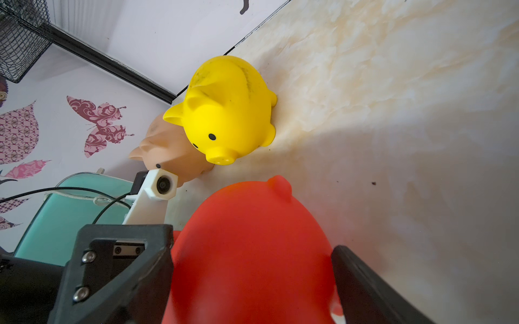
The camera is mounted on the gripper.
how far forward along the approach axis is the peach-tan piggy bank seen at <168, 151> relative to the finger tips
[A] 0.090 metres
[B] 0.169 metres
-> [B]
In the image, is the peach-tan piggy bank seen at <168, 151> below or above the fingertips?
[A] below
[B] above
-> [B]
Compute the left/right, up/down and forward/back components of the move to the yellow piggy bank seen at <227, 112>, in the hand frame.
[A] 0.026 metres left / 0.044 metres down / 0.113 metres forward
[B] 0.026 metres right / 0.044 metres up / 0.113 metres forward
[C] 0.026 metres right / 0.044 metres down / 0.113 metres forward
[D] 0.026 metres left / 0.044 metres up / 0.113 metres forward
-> [D]
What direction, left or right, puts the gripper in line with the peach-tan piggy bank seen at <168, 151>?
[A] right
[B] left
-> [B]
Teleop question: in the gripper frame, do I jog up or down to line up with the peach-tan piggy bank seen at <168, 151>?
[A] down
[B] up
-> [A]
